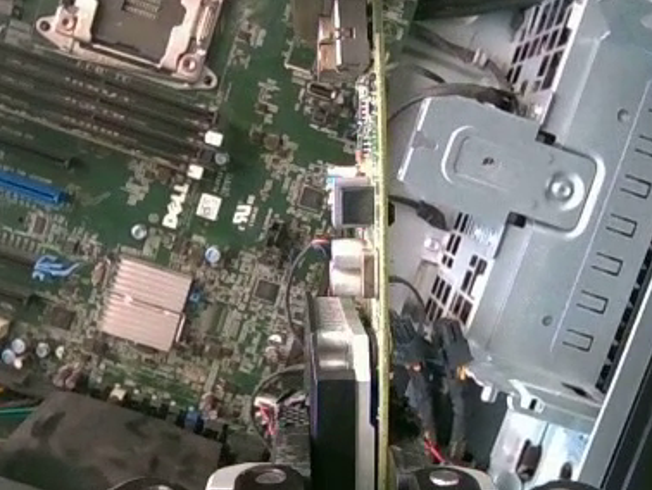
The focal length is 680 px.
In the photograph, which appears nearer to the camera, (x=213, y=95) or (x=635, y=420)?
(x=635, y=420)

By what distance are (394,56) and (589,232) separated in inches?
5.72

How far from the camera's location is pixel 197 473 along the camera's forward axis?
0.34 m

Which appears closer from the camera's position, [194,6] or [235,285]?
[194,6]

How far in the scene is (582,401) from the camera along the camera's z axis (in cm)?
28.4

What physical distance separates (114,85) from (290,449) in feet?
0.96

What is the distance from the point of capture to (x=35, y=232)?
14.94 inches

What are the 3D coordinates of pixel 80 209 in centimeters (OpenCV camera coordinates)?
(-13.9, -2.0, 37.9)

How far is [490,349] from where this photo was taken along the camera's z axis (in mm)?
318

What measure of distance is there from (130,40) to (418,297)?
0.21 metres

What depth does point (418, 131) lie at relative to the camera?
305 millimetres

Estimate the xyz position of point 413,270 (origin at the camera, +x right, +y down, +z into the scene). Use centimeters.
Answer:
(5.2, 1.5, 40.8)

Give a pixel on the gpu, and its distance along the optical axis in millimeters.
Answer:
(347, 368), 128 millimeters

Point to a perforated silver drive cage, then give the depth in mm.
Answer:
[590, 180], 309 mm

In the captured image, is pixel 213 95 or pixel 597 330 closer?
pixel 597 330

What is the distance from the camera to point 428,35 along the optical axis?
388mm

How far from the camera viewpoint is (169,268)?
38.1 centimetres

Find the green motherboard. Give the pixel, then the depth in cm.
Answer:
(194, 147), 37.4 cm

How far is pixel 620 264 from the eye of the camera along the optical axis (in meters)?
0.32

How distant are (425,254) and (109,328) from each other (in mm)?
187
